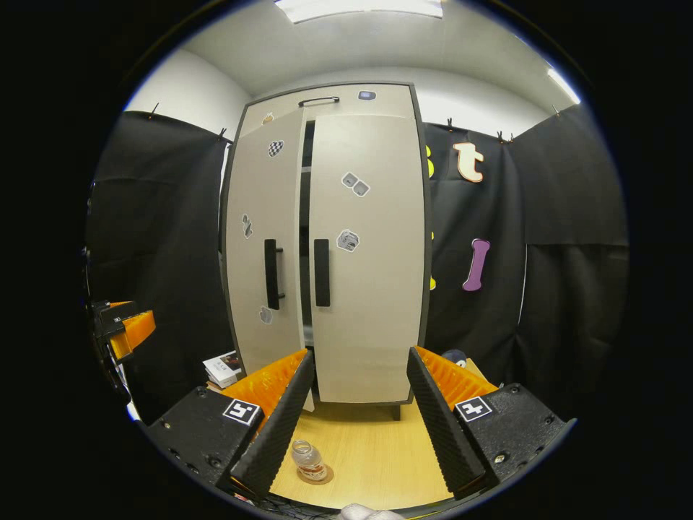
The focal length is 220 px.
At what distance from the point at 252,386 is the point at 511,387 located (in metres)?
0.135

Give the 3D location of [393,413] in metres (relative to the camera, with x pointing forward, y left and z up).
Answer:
(0.476, -0.136, -0.512)

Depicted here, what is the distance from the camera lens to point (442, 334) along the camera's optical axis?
3.043 ft

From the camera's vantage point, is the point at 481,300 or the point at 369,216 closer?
the point at 369,216

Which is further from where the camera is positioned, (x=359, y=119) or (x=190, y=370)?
(x=190, y=370)

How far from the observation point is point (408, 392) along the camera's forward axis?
41.4 centimetres

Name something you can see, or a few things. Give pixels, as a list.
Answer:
- round coaster [329,475]

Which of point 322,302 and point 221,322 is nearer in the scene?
point 322,302

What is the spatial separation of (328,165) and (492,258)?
904 millimetres

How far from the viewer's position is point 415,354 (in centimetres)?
12.6

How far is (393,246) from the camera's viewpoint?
16.25 inches

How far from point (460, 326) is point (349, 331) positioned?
773 millimetres

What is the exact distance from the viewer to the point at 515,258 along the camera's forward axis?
850 mm

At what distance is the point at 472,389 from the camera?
0.248 ft

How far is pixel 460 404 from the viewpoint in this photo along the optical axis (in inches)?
2.40

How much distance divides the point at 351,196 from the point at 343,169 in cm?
7.0

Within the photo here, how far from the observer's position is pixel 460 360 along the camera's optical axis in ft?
1.649

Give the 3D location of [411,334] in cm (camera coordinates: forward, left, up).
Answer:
(42.1, -13.7, -17.5)
